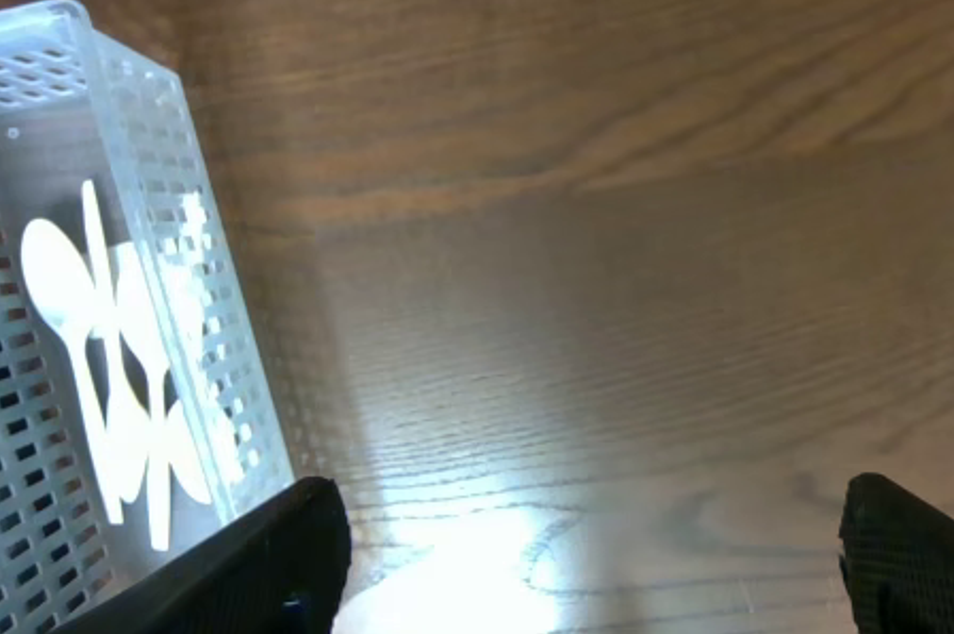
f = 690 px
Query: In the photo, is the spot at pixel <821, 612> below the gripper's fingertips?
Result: Yes
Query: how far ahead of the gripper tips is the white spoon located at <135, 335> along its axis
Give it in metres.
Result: 0.239 m
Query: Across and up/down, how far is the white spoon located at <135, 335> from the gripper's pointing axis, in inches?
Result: Left by 9.2 in / down by 4.1 in
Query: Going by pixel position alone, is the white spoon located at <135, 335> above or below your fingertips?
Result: Above
